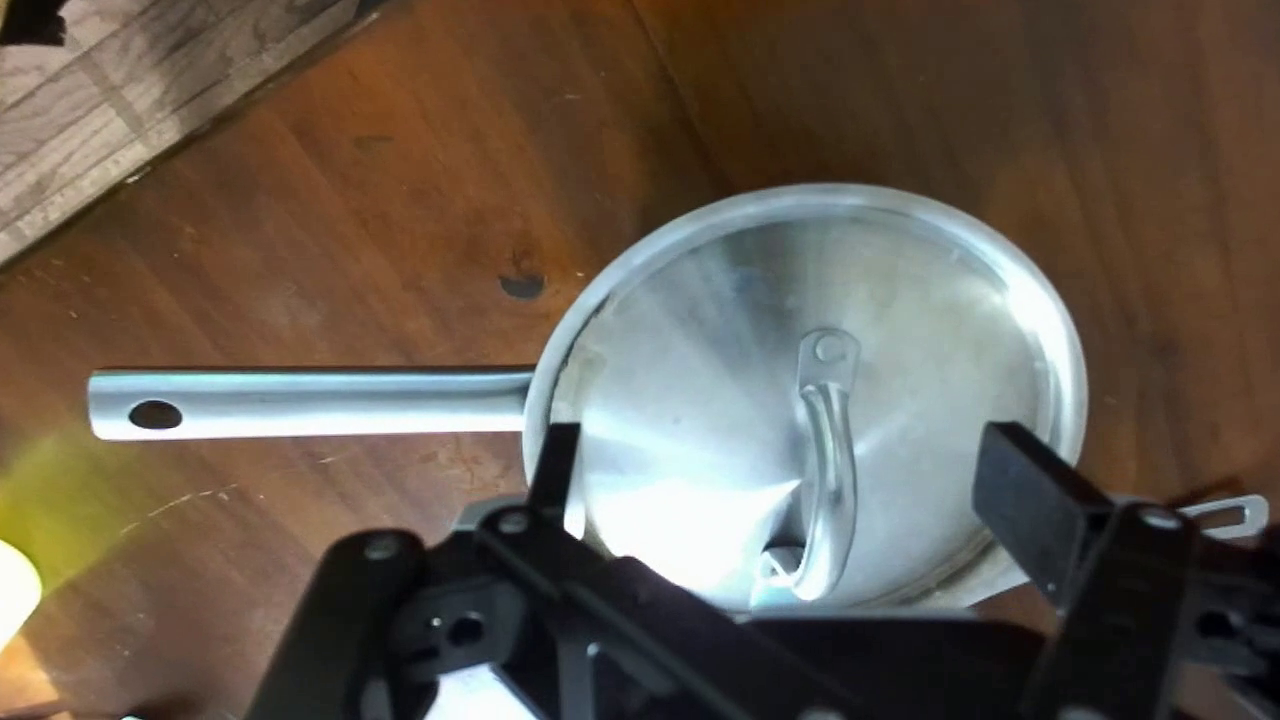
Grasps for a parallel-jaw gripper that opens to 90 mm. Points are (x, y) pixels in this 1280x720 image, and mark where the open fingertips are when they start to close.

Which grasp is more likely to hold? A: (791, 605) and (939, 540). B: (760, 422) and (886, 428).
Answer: B

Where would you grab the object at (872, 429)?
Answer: [[732, 483], [910, 432]]

